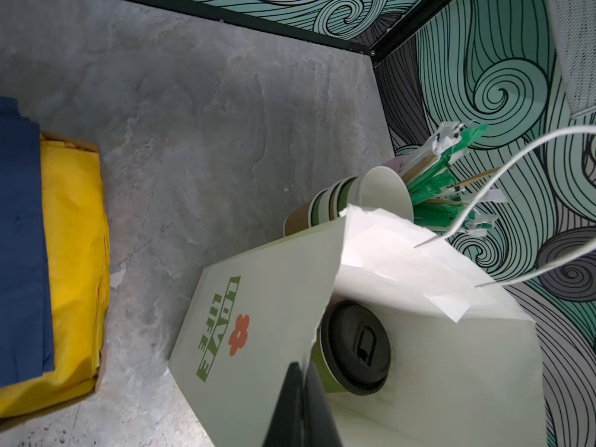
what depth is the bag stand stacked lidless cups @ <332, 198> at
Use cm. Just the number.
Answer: 28
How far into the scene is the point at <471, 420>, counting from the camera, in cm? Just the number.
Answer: 21
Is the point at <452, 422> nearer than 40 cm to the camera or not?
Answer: Yes
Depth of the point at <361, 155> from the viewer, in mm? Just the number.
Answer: 521
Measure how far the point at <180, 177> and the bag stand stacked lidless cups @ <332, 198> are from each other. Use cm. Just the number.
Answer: 20
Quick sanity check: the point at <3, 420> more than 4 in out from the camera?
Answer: Yes
